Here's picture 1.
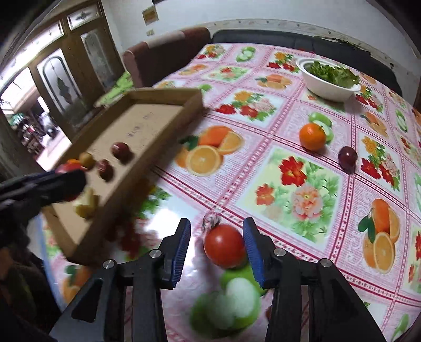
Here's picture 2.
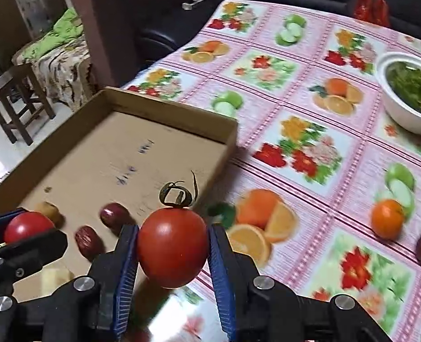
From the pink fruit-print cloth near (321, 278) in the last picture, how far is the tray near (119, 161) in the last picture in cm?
Best guess: 24.7 centimeters.
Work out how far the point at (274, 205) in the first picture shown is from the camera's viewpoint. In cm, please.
Maybe 14.6 centimeters.
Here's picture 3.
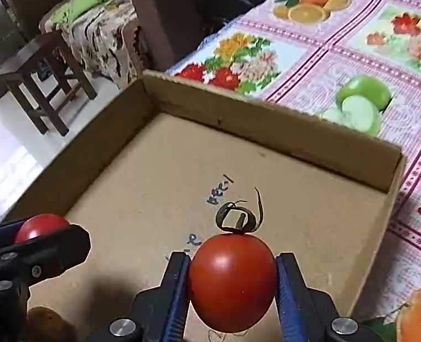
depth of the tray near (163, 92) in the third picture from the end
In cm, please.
I'd estimate 26.5 centimeters.
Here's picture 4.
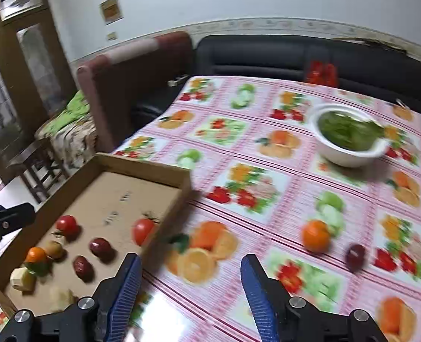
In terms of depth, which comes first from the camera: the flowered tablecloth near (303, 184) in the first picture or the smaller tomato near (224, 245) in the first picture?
The smaller tomato is nearer the lens.
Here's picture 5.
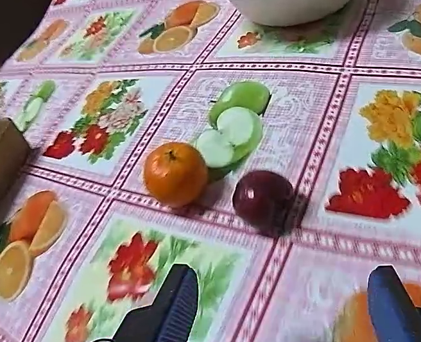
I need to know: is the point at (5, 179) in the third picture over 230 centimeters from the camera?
No
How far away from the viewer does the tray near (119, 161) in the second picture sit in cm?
I'd say 31.0 centimeters.
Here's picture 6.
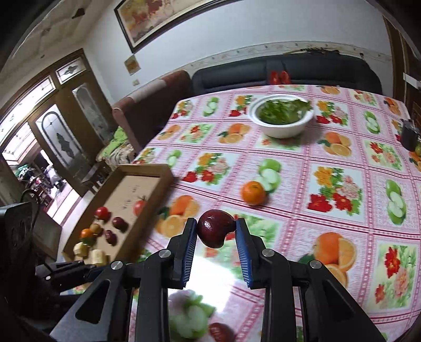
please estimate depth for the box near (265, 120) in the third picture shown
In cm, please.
21.0 centimeters, roughly.
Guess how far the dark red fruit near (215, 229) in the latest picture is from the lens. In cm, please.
Approximately 10.9 centimeters.
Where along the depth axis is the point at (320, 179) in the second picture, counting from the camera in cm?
Around 27.7 centimeters.
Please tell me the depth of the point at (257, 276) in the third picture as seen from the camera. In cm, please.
10.3 centimeters, roughly.
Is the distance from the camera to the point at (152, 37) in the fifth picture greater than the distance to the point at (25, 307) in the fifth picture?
Yes
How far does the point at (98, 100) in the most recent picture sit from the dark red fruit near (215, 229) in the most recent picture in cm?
It's about 357.1 centimeters.
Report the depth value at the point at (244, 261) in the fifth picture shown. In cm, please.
Approximately 18.6 centimeters.
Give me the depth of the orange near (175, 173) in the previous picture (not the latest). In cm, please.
Depth: 20.5 centimeters.
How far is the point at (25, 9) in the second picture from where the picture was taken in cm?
The point at (25, 9) in the second picture sits about 213.9 centimeters away.
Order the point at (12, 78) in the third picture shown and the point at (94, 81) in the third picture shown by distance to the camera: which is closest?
The point at (12, 78) in the third picture shown, I think.
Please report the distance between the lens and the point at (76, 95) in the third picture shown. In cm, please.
196.6 centimeters from the camera.
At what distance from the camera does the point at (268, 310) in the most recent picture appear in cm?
Maybe 4.4 centimeters.
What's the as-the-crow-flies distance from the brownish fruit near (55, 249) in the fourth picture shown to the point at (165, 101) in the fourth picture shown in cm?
It's about 127.5 centimeters.
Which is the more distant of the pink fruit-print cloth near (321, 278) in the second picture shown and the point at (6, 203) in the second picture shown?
The point at (6, 203) in the second picture shown, by depth.
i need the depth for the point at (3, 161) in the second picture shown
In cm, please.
It's roughly 154.3 centimeters from the lens.
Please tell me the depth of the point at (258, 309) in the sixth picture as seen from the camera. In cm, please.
Estimated at 13.3 centimeters.
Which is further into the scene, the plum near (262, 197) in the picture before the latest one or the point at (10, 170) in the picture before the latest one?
The point at (10, 170) in the picture before the latest one, it's more distant.
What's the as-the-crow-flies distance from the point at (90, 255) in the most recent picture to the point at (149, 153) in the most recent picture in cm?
33.9 centimeters
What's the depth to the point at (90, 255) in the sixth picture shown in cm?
I'd say 24.7 centimeters.
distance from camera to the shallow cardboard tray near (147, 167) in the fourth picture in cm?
34.8 centimeters.
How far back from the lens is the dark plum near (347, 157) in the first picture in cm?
Approximately 14.1 centimeters.
